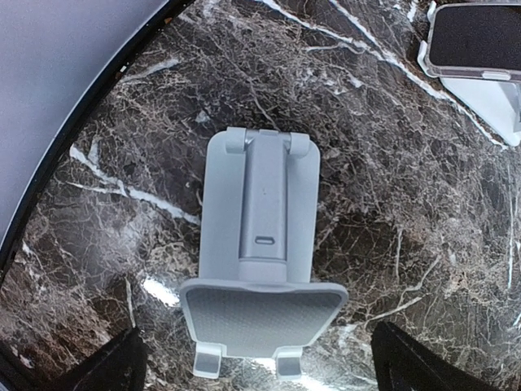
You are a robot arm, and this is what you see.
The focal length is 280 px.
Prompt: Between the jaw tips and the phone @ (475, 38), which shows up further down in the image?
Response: In the image, the jaw tips appear further down.

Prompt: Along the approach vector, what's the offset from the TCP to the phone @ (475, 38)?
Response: Estimated 10.0 cm.

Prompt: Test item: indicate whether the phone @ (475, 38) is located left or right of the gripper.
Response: Confirmed: right.

